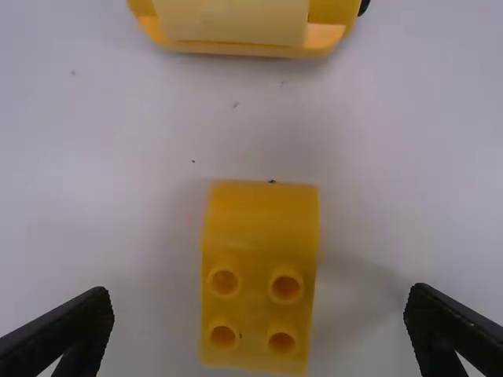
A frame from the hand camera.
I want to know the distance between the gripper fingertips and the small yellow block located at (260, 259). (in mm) 22
